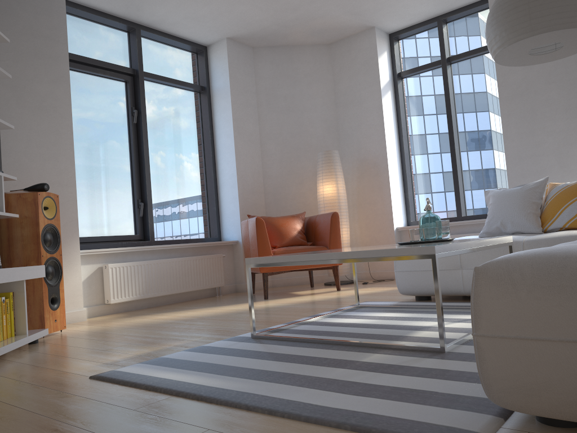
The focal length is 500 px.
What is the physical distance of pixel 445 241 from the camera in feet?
9.07

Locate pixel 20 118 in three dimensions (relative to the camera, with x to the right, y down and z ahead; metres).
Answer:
(-2.14, -0.78, 4.00)

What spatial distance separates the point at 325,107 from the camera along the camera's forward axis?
629cm

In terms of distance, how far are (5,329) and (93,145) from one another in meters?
2.44

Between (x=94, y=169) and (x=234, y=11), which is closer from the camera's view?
(x=94, y=169)

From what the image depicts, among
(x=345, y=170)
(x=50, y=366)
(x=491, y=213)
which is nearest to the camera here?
(x=50, y=366)

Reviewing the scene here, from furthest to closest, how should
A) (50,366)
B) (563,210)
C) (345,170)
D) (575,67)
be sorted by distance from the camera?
(345,170), (575,67), (563,210), (50,366)

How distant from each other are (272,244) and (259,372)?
3169 millimetres

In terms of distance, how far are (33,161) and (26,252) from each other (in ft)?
3.15

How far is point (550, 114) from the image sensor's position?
475 cm

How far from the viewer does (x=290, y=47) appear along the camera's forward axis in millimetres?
6304

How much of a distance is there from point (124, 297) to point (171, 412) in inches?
127

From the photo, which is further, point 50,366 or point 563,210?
point 563,210

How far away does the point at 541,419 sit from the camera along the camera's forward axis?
1255mm

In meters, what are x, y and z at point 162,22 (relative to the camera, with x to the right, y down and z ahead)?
(-1.36, -2.09, 5.40)

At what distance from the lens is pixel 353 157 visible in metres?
6.15

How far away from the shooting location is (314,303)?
4.16 m

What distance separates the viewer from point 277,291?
5535 mm

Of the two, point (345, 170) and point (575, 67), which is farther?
point (345, 170)

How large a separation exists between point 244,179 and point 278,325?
3.08 metres

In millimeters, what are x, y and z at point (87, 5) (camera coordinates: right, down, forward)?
(-1976, -2070, 4916)

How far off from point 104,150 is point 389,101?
3317 millimetres

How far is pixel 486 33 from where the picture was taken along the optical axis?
284 centimetres
